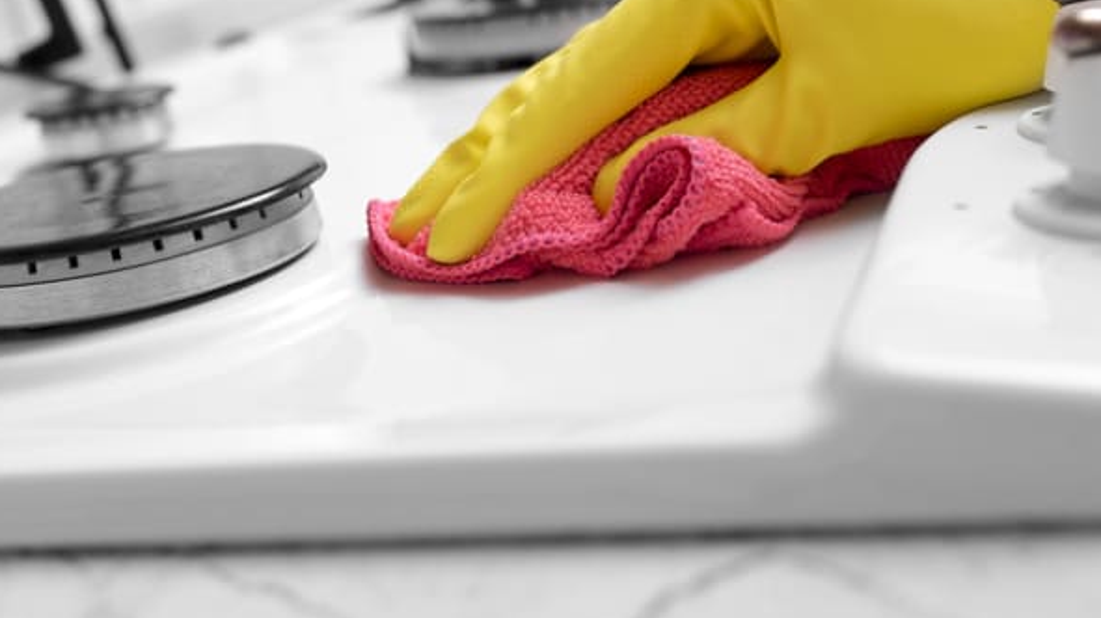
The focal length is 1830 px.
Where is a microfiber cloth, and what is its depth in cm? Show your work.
Location: (649, 200)
Edges: (373, 255), (921, 140)
Size in pixels = sqrt((921 - 373)^2 + (255 - 140)^2) = 560 px
Physical size ≈ 12.6 cm
Depth = focal length * physical size / size in pixels = 1830 * 12.6 / 560 = 41.2 cm
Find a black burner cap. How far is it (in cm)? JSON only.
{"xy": [107, 201], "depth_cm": 44.8}
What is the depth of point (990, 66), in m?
0.440
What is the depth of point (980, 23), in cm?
43.6
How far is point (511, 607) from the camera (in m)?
0.302
